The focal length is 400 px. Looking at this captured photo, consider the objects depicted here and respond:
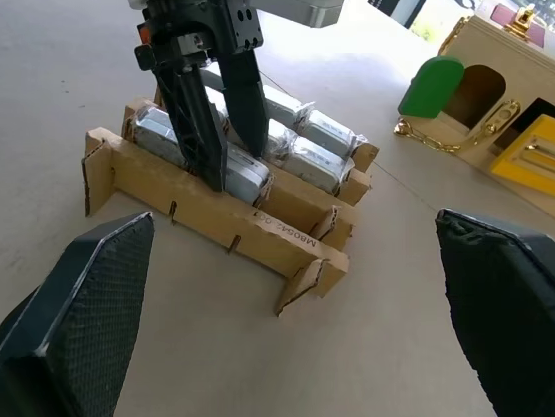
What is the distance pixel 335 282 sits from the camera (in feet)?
0.816

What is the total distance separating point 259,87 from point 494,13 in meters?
0.298

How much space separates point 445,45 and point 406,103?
67mm

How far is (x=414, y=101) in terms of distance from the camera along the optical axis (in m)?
0.417

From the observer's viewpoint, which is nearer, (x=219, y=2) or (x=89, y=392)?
(x=89, y=392)

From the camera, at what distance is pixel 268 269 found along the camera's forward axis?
0.263m

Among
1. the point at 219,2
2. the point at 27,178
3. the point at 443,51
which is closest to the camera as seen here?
the point at 219,2

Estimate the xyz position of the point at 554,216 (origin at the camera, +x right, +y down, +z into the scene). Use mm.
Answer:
(289, 8, 427)

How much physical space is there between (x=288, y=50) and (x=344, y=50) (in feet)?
0.307

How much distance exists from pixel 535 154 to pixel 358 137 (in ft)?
0.635

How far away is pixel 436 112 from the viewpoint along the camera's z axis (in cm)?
42.3

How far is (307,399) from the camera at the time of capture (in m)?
0.217

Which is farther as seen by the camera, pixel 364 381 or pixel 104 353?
pixel 364 381

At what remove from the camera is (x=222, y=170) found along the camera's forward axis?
23.5cm

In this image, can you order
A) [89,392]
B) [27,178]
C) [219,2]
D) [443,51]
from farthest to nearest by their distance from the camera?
[443,51] → [27,178] → [219,2] → [89,392]

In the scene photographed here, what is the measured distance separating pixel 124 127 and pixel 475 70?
336mm

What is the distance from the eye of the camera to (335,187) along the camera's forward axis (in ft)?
0.906

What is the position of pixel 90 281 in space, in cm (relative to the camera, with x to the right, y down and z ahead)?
(-3.2, 1.2, 6.6)

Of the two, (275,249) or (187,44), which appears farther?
(275,249)

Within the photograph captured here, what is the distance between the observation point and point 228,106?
0.250m

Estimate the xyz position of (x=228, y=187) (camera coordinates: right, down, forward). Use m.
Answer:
(-0.031, -0.013, 0.250)

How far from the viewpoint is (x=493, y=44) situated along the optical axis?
0.367 meters
